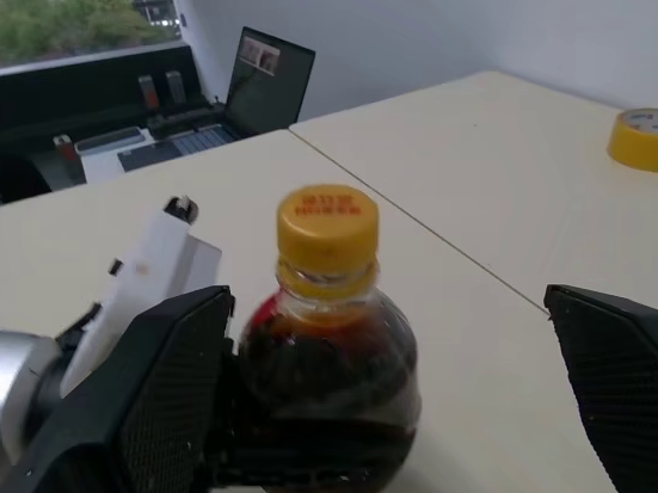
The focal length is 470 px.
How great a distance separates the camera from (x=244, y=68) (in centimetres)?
105.4

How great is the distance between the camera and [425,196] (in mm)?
494

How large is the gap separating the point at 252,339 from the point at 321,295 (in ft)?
0.123

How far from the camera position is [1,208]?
571mm

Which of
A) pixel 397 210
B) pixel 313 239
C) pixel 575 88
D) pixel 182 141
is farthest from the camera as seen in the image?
pixel 182 141

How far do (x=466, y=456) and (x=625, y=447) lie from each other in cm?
20.2

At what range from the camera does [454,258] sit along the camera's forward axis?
1.320ft

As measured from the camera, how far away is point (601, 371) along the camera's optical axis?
80 mm

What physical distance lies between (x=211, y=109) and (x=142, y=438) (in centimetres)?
104.1

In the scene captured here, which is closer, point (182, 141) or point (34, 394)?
point (34, 394)

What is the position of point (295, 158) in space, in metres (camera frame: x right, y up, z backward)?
(-0.044, 0.115, -0.619)

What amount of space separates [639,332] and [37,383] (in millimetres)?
189

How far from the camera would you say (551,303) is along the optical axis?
10.2 cm

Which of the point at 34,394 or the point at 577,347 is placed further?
the point at 34,394

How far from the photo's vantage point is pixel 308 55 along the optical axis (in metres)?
0.902

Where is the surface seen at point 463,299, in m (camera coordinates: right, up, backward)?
(0.104, -0.041, -0.360)

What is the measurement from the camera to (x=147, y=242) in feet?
0.466
